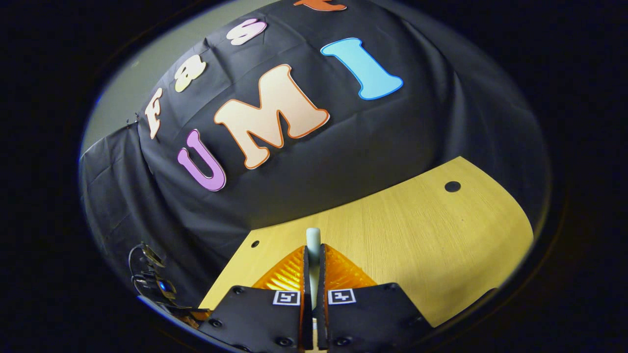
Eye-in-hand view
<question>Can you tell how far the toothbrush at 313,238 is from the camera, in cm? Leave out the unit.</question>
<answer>13.4</answer>
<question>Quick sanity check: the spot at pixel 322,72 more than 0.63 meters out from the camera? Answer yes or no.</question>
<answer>No.</answer>
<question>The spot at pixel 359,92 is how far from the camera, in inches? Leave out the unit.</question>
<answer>16.0</answer>
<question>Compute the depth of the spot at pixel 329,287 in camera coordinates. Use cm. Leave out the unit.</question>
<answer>7.3</answer>
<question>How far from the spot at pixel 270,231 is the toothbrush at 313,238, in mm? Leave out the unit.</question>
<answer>628</answer>
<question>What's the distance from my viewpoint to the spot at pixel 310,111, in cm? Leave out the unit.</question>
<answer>46.1</answer>
